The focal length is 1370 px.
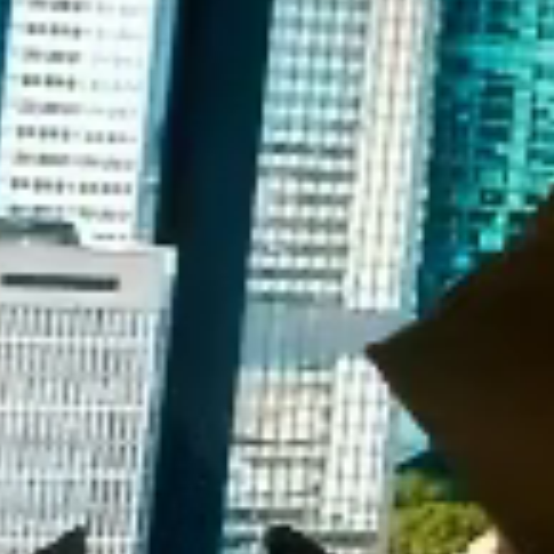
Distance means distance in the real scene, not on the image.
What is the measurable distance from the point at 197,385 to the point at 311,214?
4.9 cm

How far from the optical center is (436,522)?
1.068ft

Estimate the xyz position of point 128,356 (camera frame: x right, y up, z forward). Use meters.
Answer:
(-0.034, -0.019, 0.317)

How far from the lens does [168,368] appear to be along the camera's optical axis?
0.318 metres

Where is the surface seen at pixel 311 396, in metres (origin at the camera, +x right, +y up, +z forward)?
(0.008, -0.028, 0.323)

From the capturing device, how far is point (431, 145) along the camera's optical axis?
33.2 cm

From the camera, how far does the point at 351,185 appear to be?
329 mm

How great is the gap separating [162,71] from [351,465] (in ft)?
0.336

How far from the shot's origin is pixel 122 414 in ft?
1.036

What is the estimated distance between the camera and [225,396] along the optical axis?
32.0 cm

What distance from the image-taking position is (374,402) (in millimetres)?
325

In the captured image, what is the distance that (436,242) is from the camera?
33.0cm

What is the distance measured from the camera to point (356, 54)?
33.2 centimetres

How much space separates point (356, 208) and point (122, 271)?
5.7 centimetres

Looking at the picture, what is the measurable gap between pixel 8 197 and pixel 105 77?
0.119ft

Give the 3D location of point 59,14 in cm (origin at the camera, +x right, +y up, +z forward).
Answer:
(-5.1, 6.2, 32.1)

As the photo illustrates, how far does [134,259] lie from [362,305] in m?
0.055

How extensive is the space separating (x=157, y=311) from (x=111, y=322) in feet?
0.036
